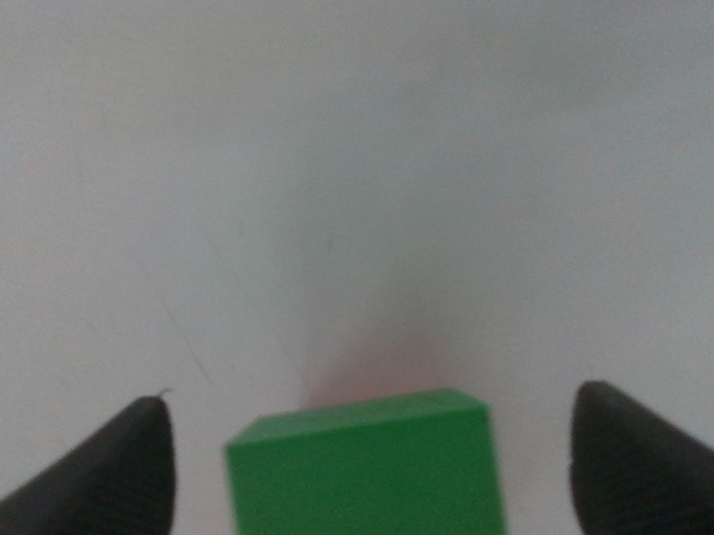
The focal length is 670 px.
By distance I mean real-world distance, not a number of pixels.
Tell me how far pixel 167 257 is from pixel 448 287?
9.0cm

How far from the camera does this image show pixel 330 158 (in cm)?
21.7

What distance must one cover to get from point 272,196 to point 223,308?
0.039 meters

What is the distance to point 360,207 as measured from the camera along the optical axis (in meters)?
0.216

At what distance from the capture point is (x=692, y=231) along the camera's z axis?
212mm

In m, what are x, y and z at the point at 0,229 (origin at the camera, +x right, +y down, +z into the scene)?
(-0.113, -0.012, 0.215)

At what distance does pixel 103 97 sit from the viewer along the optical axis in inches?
8.59

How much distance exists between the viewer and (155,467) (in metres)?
0.108

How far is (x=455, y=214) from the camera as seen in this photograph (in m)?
0.215

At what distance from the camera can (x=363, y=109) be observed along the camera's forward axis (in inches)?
8.57

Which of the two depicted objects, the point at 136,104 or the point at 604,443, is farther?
the point at 136,104

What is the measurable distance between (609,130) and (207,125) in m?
0.128

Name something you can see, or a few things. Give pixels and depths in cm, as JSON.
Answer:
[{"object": "green cube", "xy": [362, 476], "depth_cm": 11.7}]

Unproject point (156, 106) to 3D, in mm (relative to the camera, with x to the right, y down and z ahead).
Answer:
(-64, -52, 218)

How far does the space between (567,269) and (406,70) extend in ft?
0.269

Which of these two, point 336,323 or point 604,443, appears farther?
point 336,323

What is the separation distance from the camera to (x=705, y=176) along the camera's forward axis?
21.3cm
